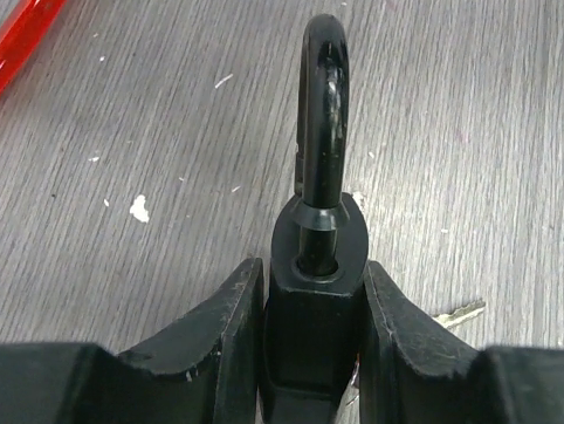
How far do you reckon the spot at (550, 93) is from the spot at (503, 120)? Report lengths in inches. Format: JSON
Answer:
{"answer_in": 1.2}
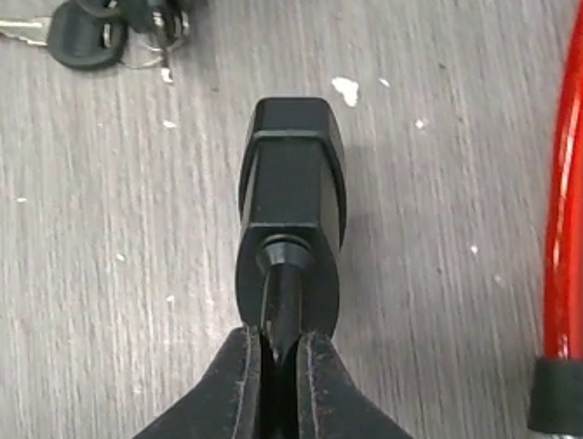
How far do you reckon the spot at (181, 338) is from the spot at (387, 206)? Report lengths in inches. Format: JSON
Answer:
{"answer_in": 3.2}
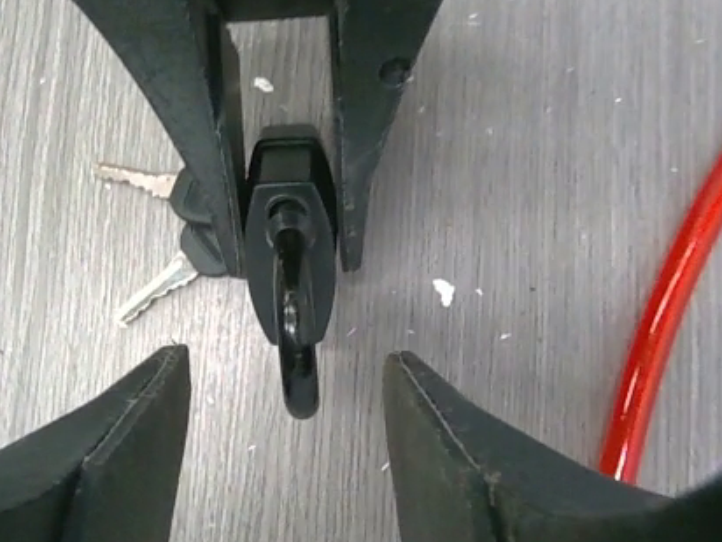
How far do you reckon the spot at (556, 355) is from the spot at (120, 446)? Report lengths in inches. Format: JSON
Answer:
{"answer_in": 7.8}
